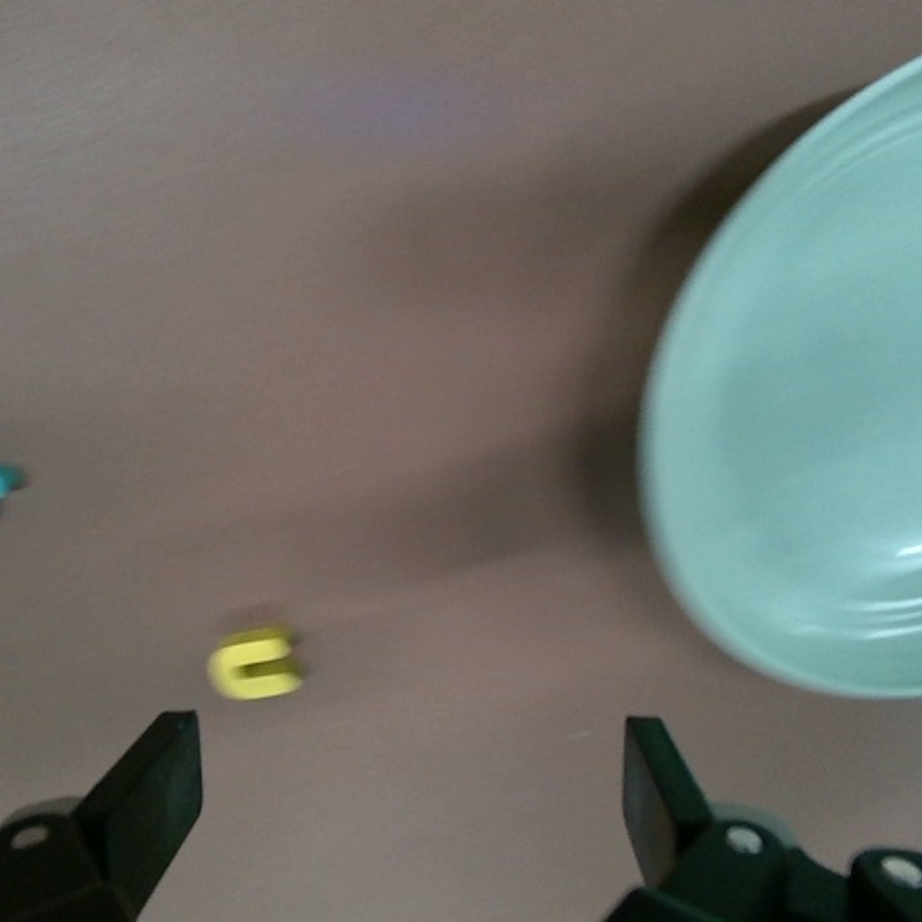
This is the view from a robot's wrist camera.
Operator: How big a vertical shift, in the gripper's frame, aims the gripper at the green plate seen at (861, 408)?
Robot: up: 6.9 centimeters
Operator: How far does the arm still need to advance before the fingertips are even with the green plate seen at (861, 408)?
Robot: 7.2 centimeters
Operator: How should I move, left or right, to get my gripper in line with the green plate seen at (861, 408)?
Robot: right
